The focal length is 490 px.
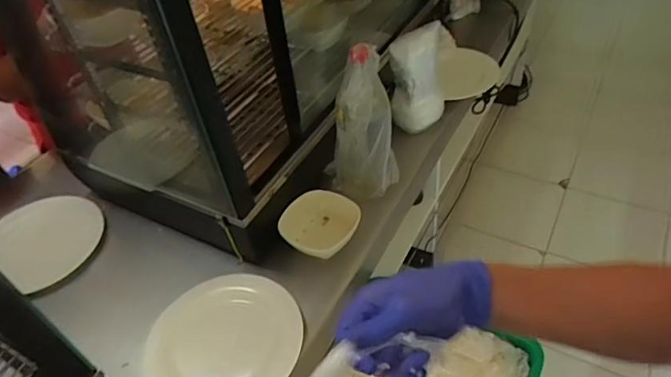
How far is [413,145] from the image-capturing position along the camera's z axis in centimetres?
104.3

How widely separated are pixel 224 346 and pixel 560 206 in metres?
1.553

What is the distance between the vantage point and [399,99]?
40.11 inches

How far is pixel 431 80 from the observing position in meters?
1.037

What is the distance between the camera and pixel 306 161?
942mm

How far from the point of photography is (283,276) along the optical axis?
843mm

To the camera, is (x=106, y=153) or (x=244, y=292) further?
(x=106, y=153)

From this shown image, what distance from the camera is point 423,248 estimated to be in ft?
5.492

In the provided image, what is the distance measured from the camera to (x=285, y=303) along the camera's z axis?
0.794 metres

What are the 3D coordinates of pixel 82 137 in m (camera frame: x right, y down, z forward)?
(-0.453, -0.092, 0.885)

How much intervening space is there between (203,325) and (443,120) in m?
0.672

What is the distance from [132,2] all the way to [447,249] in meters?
1.435

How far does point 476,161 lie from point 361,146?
4.951 ft

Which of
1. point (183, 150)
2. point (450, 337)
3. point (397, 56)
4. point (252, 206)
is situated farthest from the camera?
point (397, 56)

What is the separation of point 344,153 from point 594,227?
142.3 centimetres

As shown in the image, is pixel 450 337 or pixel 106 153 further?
pixel 106 153

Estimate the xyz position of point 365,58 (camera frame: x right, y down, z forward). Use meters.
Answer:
(0.047, -0.201, 0.758)

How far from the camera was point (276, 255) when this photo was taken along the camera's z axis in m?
0.834

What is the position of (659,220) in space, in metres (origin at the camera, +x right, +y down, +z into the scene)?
(1.266, 0.126, 1.888)

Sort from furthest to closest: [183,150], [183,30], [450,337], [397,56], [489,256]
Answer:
[489,256] > [397,56] > [183,150] > [183,30] > [450,337]

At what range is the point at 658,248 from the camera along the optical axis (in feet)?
6.115

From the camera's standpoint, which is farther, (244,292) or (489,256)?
(489,256)

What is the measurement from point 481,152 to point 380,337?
1.948 meters
